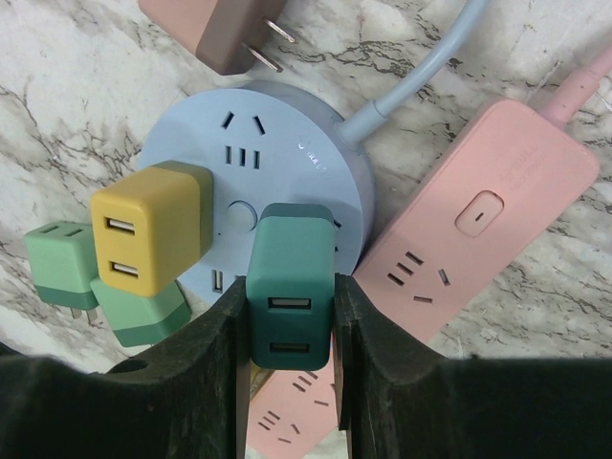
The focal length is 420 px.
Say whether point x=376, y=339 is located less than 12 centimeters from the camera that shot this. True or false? True.
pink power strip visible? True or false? True.
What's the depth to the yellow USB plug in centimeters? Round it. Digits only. 14
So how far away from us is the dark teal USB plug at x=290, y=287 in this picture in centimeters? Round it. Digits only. 12
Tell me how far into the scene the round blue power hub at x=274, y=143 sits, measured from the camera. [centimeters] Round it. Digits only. 16
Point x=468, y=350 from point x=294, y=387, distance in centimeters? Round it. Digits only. 9
